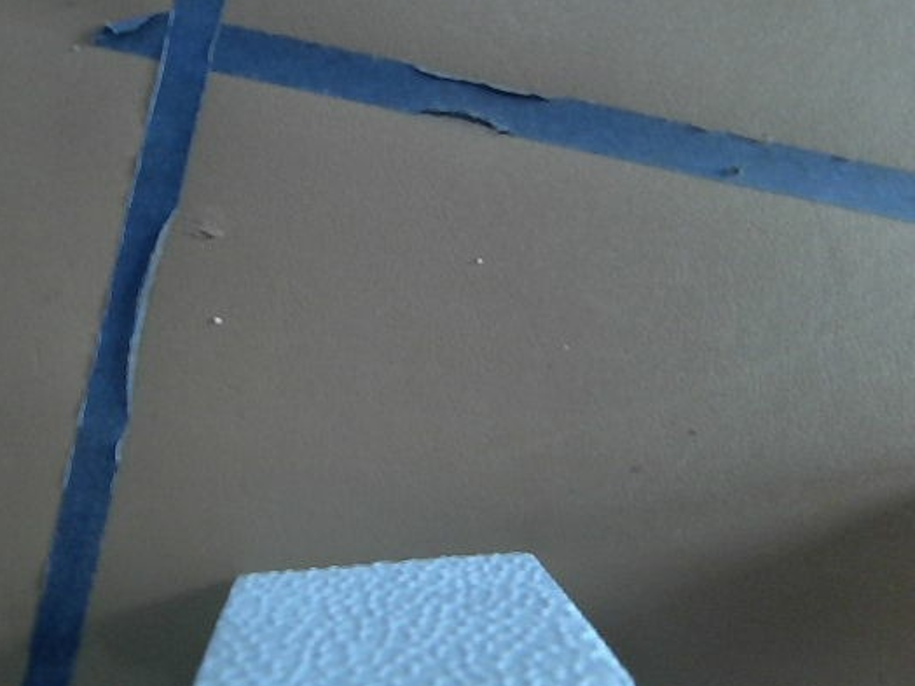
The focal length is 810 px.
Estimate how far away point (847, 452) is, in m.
0.164
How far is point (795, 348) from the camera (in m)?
0.163
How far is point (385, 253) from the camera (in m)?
0.162
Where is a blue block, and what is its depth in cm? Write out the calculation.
Location: (470, 646)
Edge pixels: (210, 645), (605, 645)
Span in the image = 605 - 210 = 395 px
True span ≈ 6.0 cm
Depth = focal length × true span / span in the image = 810 × 6.0 / 395 = 12.3 cm
